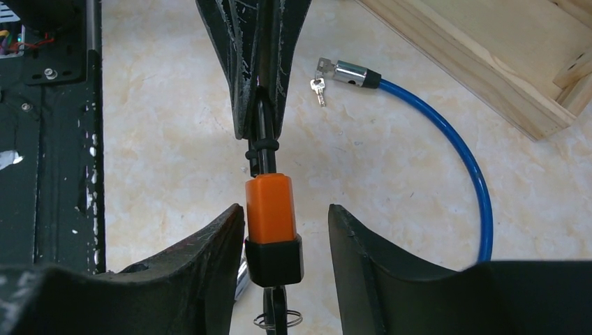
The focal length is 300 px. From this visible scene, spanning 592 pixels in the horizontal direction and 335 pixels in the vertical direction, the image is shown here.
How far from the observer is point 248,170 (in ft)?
1.200

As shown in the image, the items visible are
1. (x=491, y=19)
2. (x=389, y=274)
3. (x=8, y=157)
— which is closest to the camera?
(x=389, y=274)

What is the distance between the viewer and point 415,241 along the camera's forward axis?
353mm

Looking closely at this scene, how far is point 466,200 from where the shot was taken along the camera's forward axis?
1.214 ft

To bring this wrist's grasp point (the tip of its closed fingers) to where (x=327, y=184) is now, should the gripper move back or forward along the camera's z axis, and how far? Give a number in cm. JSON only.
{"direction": "forward", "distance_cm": 21.7}

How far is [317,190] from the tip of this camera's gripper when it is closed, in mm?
217

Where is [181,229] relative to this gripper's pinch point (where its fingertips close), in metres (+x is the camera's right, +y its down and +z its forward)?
(-0.126, 0.047, 0.193)

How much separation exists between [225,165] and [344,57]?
0.724 ft

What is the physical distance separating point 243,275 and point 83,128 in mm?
267

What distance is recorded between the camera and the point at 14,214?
330 mm

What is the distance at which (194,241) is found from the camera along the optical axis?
0.097 meters

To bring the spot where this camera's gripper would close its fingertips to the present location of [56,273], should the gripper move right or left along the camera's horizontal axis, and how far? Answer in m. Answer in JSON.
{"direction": "left", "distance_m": 0.024}

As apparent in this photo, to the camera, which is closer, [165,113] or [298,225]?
[298,225]

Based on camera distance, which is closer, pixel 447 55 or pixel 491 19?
pixel 447 55

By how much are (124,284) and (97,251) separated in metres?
0.356

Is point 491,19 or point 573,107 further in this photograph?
point 491,19

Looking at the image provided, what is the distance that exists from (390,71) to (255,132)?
13.54 inches

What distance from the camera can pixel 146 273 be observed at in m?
0.067

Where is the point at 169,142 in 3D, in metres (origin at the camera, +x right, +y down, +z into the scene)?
(-0.156, -0.034, 0.371)

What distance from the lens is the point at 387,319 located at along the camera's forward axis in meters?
0.063

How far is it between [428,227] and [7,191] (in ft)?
1.592

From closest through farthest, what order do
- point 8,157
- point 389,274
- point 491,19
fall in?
point 389,274, point 8,157, point 491,19

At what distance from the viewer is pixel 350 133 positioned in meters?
0.387

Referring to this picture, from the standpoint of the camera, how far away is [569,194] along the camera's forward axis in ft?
1.247

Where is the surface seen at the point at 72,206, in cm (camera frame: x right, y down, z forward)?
(-25.5, 4.2, 34.1)

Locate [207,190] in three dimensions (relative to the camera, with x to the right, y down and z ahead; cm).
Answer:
(-10.5, 2.4, 35.7)

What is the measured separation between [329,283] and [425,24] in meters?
0.348
